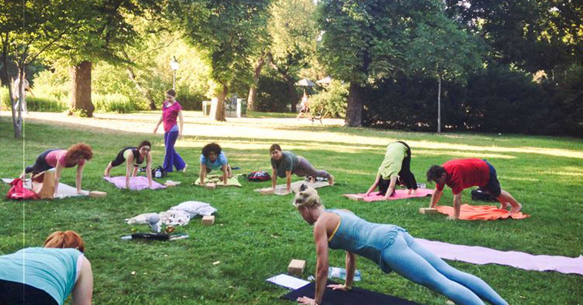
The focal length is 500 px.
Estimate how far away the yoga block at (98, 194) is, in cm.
926.6
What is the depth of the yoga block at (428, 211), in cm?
863.3
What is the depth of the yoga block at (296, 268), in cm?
568.4
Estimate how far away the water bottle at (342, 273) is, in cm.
566.8
